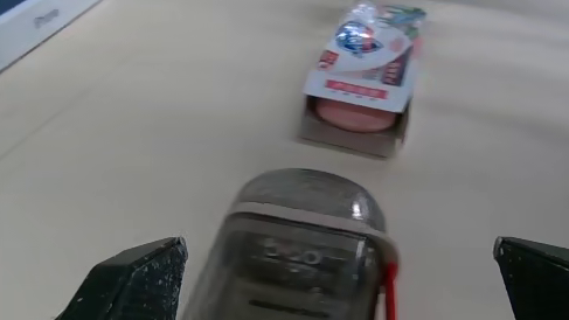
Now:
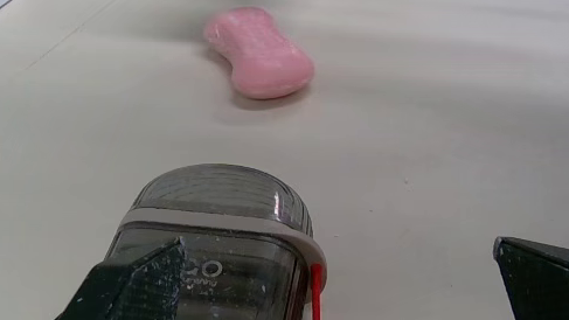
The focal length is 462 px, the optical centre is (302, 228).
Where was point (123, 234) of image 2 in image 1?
[229, 222]
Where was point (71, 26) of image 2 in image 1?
[153, 30]
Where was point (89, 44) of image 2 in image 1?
[170, 49]
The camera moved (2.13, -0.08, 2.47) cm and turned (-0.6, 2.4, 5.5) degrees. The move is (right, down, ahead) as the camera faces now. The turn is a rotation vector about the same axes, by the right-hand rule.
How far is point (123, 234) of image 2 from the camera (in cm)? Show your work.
In image 1: (229, 222)
Lens distortion: small
With the camera's turn undone = (229, 222) rotated by (0.6, -2.4, -5.5) degrees = (209, 225)
Parallax in x = 209 − 123 = 86 px
Pixels from centre = 209 − 302 = -93 px
Depth = (focal length × move right − pixels from centre × move ahead) / parallax = (462 × 2.13 − (-93) × 2.47) / 86 = (984.06 − (-229.71)) / 86 = 1213.77 / 86 = 14.1 cm
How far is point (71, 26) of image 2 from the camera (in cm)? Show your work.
In image 1: (153, 30)
Lens distortion: small
With the camera's turn undone = (153, 30) rotated by (0.6, -2.4, -5.5) degrees = (112, 38)
Parallax in x = 112 − 71 = 41 px
Pixels from centre = 112 − 302 = -190 px
Depth = (focal length × move right − pixels from centre × move ahead) / parallax = (462 × 2.13 − (-190) × 2.47) / 41 = (984.06 − (-469.3)) / 41 = 1453.36 / 41 = 35.4 cm
